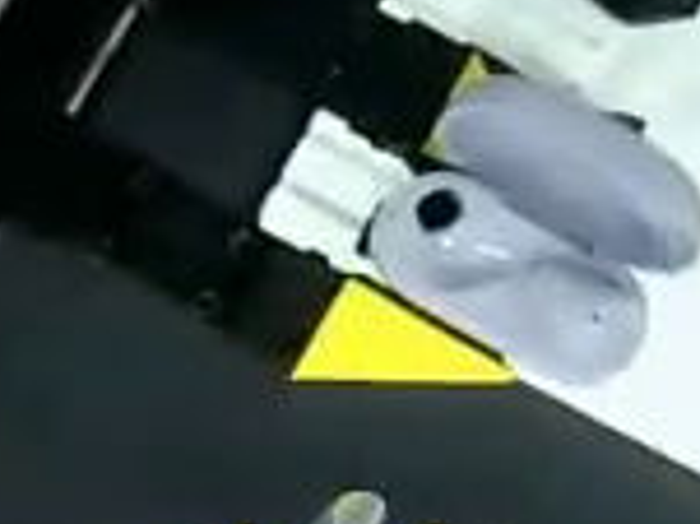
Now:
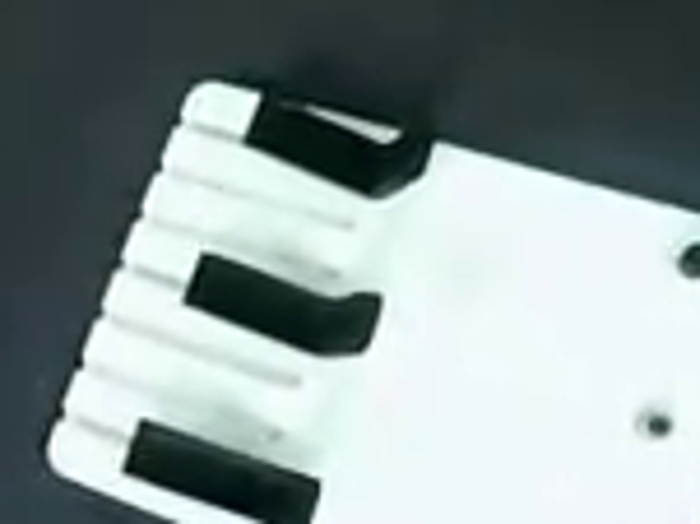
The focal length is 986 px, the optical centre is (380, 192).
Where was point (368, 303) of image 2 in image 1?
[622, 124]
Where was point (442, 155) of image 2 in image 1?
out of view
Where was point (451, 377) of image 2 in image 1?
hidden
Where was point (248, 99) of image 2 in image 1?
out of view
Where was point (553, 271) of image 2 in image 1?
out of view
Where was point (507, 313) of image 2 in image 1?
out of view
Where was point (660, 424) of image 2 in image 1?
out of view
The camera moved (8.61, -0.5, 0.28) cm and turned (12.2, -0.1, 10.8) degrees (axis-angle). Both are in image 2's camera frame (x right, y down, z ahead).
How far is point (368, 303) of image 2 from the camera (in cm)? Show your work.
Match in image 1: (622, 124)
Lens distortion: too large to triangulate
Estimated depth ≈ 30.6 cm
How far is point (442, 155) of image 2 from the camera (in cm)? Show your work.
Match in image 1: out of view, so can't triangulate
Estimated depth ≈ 35.9 cm
